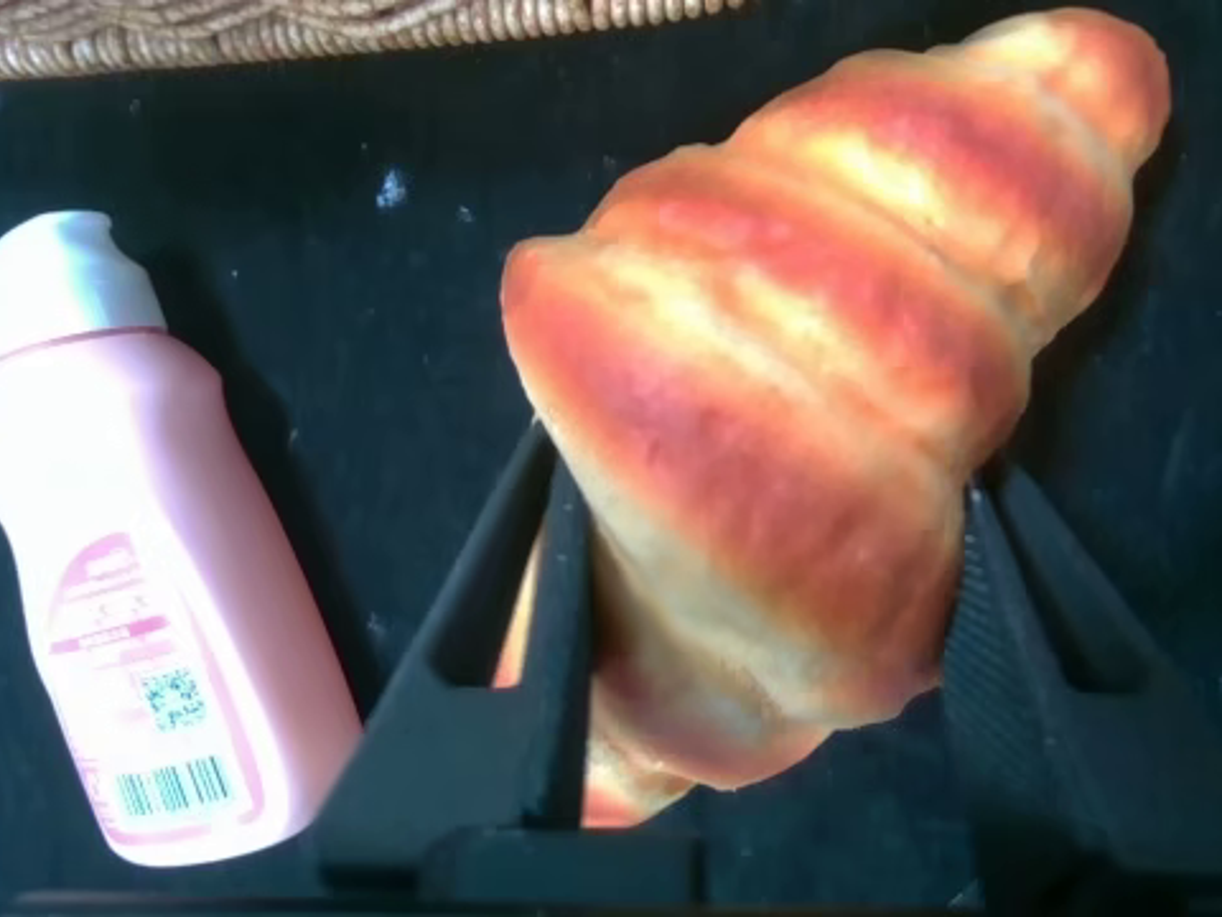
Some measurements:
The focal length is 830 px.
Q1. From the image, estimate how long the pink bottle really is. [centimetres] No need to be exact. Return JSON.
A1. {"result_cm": 11}

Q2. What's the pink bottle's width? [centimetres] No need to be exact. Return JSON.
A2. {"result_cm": 4}

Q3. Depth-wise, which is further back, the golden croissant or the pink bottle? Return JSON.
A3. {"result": "pink bottle"}

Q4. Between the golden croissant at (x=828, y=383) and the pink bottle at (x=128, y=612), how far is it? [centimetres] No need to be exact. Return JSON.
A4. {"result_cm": 12}

